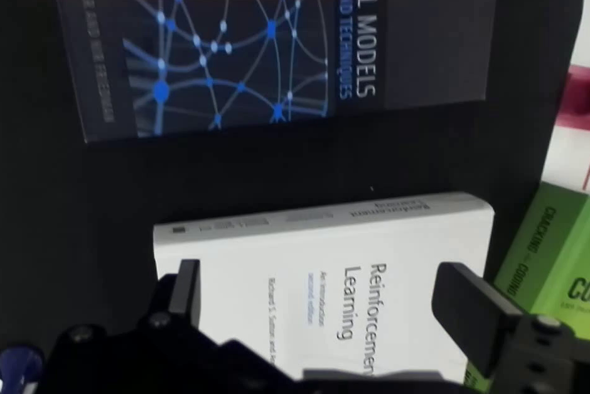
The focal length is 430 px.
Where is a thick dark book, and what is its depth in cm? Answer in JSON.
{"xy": [191, 63], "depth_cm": 22.7}
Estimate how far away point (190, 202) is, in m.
0.30
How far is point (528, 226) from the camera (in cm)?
34.6
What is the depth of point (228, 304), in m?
0.29
